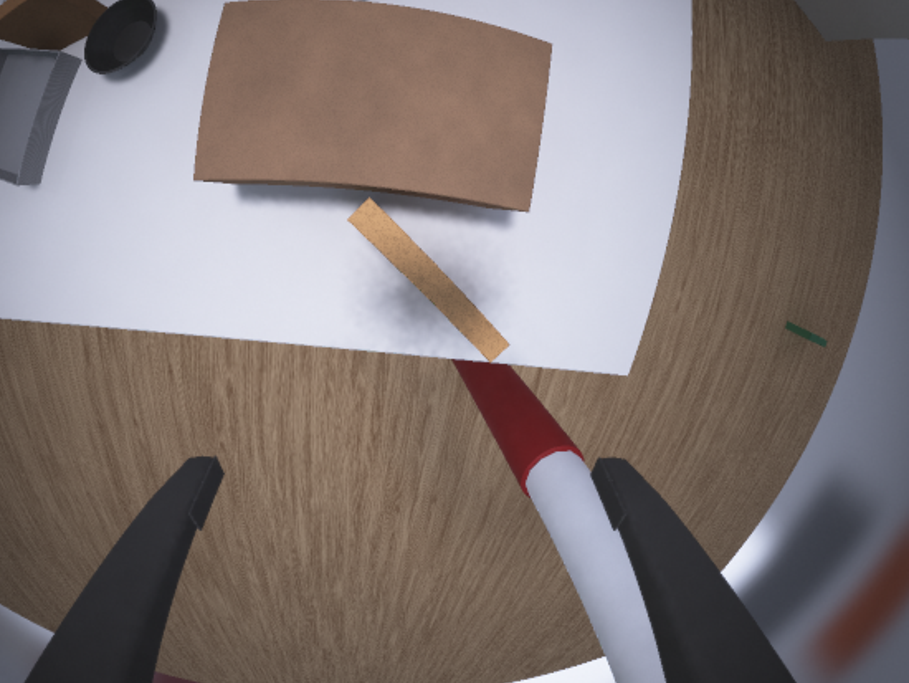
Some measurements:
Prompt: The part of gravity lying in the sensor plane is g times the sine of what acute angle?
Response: 25 degrees.

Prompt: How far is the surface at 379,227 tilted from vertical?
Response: 90 degrees.

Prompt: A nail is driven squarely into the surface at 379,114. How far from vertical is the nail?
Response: 0 degrees.

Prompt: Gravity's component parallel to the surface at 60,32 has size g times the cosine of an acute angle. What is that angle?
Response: 0 degrees.

